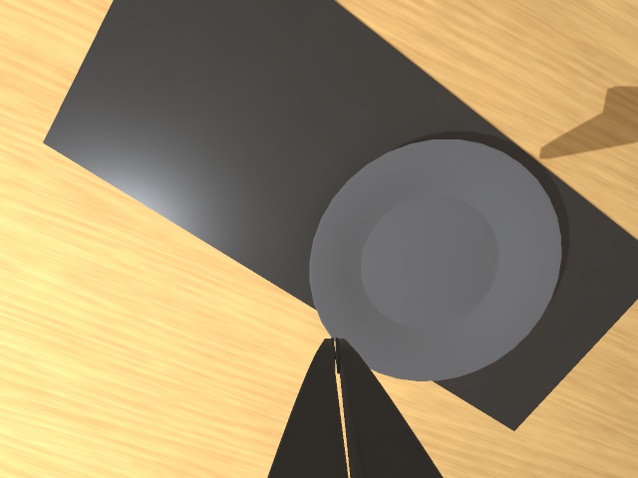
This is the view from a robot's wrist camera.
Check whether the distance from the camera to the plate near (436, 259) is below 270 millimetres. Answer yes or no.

No

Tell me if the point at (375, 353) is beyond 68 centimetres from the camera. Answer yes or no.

No

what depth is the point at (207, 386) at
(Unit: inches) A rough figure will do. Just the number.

16

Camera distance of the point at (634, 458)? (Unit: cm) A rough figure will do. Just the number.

46

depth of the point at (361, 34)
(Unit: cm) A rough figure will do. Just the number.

33

